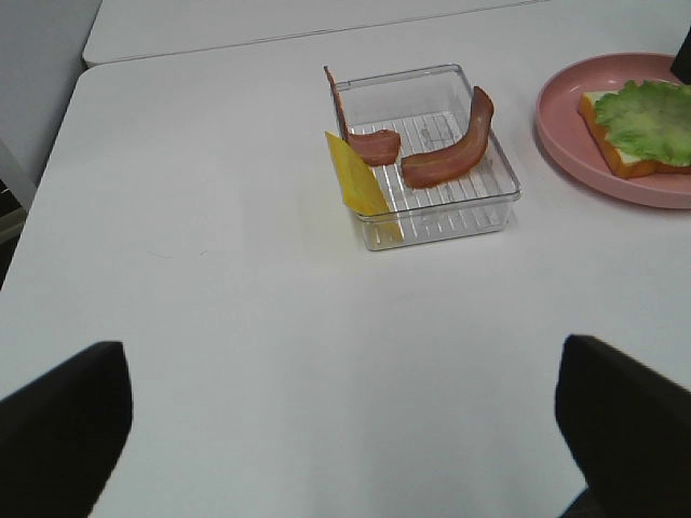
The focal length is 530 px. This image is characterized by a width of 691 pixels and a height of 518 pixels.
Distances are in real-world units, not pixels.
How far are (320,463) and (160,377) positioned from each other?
0.451ft

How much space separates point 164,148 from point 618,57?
483 millimetres

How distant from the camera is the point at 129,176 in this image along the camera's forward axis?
0.545 meters

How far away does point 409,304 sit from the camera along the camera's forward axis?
1.375 ft

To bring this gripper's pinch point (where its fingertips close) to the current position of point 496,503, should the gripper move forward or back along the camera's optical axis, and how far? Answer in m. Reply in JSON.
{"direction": "forward", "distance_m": 0.202}

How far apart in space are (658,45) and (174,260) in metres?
0.578

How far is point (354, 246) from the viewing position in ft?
1.514

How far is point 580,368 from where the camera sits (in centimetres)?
11.1

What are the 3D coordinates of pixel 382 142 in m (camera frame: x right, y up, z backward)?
(0.039, 0.092, -0.531)

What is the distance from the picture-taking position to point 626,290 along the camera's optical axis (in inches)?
16.20

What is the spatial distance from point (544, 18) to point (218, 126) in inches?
16.74

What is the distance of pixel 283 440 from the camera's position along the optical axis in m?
0.358

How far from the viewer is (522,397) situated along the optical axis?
364 mm

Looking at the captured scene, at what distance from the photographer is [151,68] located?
2.213ft

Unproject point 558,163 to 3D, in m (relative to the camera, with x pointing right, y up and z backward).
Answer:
(0.197, 0.066, -0.491)

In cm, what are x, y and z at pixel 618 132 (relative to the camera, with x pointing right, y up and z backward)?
(24.4, 9.2, -47.8)

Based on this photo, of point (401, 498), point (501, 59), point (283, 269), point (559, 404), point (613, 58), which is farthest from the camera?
point (501, 59)

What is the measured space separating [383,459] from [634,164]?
32.4cm

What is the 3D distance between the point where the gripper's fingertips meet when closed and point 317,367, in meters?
0.278

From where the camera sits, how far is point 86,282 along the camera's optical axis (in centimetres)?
46.1

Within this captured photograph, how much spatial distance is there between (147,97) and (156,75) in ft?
0.152

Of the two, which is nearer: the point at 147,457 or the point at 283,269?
the point at 147,457

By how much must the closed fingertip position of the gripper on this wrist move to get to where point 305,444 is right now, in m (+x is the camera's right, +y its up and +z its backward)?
(-0.025, -0.107, -0.235)

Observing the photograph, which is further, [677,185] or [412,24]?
[412,24]

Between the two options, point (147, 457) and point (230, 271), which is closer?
point (147, 457)

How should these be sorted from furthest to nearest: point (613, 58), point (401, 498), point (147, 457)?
point (613, 58) > point (147, 457) > point (401, 498)

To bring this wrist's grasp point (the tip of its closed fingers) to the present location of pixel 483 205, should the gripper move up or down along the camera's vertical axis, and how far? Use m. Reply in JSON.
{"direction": "up", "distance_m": 0.056}
